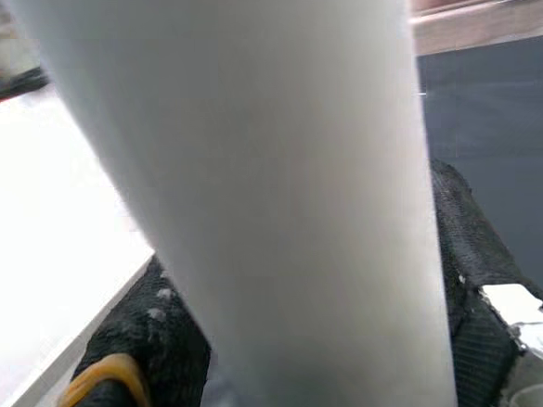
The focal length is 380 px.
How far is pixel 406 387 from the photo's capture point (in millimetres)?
58

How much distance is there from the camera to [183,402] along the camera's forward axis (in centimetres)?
6.6

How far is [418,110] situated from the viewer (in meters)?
0.055

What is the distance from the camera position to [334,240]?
0.183 feet

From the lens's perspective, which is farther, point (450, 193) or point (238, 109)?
point (450, 193)

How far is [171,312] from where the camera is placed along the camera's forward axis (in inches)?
2.49

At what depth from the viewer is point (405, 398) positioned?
59 millimetres

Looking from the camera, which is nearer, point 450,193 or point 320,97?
point 320,97

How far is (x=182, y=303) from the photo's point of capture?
65 mm

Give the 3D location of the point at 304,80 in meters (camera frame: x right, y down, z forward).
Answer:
(0.004, -0.015, 0.046)

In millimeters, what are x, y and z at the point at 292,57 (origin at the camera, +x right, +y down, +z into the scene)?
(3, -18, 44)

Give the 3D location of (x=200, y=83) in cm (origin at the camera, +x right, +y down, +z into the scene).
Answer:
(-0.9, -1.4, 4.5)

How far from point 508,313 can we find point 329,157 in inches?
1.38

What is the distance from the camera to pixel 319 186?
0.171 feet

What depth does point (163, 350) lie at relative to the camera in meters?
0.061

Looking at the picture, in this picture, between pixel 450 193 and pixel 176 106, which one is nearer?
pixel 176 106

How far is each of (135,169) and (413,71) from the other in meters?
0.042

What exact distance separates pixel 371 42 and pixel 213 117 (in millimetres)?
22
